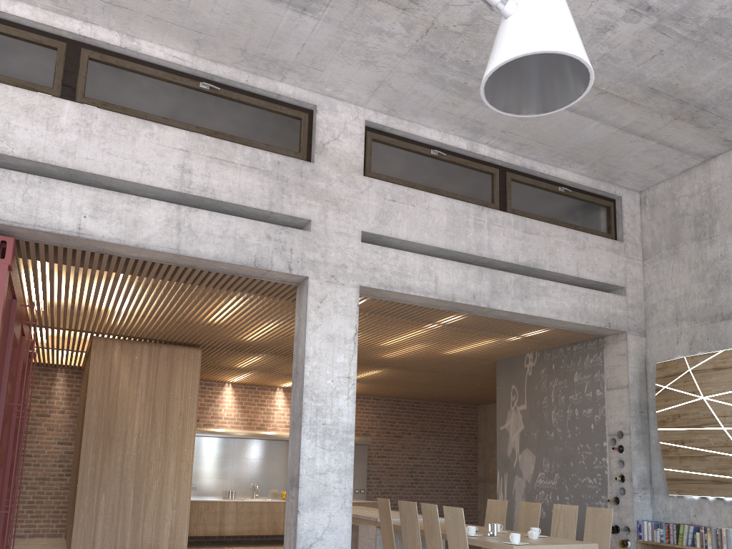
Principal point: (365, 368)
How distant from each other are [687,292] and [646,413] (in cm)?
149

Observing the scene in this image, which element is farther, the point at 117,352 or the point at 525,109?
the point at 117,352

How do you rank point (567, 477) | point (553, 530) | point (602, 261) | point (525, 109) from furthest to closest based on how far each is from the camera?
1. point (567, 477)
2. point (602, 261)
3. point (553, 530)
4. point (525, 109)

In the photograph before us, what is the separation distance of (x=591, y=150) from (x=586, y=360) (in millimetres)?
2613

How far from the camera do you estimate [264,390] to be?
13.7 meters

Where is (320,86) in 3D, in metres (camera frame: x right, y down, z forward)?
(-0.44, -2.72, 6.04)

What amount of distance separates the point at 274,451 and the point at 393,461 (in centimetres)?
312

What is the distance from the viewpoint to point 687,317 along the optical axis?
23.8ft

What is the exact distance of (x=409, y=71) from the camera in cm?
578

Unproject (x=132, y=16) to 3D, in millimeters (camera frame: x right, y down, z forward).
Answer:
(-1930, -2912, 5183)

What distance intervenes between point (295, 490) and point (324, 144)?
3.31 metres

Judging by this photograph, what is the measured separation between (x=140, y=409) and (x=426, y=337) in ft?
13.4

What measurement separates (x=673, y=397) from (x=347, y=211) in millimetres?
4146

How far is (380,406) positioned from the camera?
1491 cm

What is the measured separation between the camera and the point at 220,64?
5742 millimetres

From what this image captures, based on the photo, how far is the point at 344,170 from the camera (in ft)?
20.2

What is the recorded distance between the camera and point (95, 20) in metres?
5.24

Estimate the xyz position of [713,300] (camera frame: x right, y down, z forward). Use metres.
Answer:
(3.87, -0.76, 6.97)

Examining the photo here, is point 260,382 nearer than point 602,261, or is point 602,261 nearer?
point 602,261

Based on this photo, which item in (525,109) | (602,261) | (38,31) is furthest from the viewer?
(602,261)

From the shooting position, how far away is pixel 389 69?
576 cm

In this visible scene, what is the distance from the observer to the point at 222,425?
13.2 metres
